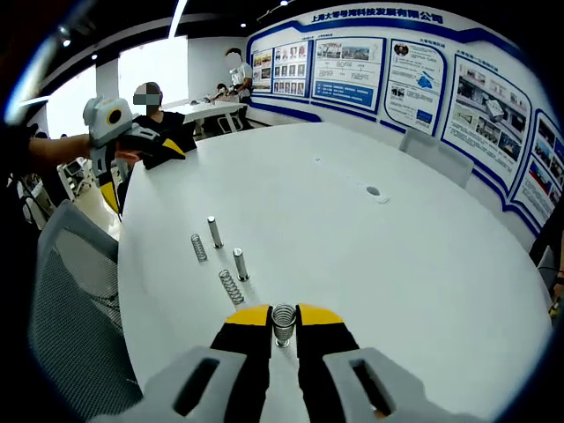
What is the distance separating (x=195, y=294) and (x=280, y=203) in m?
0.25

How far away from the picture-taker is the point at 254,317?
8.4 cm

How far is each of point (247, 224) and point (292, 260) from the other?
0.11 metres

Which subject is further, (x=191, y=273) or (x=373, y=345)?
(x=191, y=273)

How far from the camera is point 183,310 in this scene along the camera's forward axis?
200 millimetres

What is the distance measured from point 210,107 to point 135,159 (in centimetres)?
218.9

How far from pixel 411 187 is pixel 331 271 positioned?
45.3 centimetres

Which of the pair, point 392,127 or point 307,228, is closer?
point 307,228

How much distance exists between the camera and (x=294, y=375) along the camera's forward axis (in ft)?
0.49

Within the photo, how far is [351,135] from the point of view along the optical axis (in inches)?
35.87

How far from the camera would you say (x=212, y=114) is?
1.84 meters

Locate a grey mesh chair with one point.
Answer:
[66, 292]

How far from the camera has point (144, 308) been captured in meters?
0.19

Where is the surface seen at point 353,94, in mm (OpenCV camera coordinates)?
(898, -1624, 1929)

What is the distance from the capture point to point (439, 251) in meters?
0.29

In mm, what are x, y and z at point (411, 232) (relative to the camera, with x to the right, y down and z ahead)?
(273, 30, 337)

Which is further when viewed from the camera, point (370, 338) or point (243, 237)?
point (243, 237)

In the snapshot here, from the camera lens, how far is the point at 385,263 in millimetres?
275

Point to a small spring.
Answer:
[282,322]
